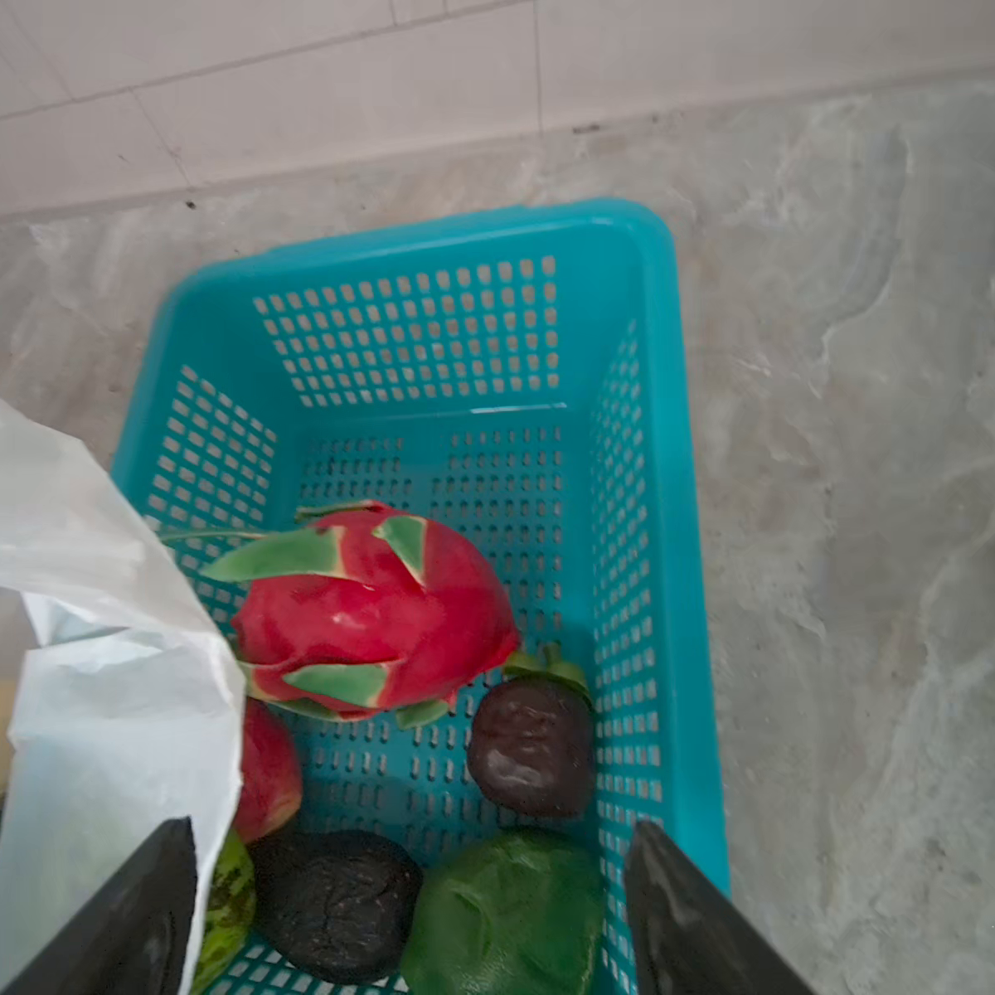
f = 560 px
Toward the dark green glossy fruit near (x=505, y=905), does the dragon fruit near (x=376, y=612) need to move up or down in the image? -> down
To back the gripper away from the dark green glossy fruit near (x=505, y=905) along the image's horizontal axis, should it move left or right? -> left
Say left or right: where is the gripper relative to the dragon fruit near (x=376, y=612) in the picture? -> right
